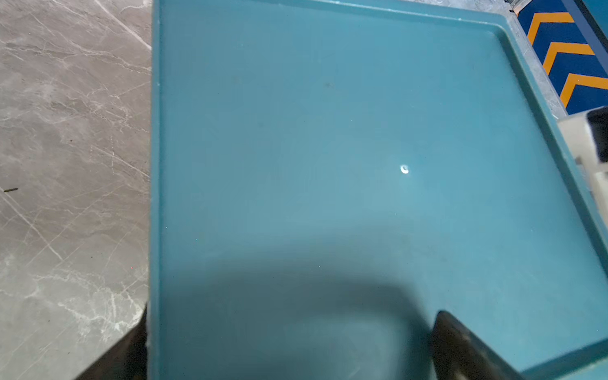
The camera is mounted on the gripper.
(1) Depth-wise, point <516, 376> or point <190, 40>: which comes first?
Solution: point <516, 376>
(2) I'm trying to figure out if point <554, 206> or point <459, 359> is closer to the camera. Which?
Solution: point <459, 359>
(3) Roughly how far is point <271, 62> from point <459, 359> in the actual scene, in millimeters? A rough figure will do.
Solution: approx. 120 millimetres
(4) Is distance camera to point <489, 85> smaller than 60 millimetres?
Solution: no
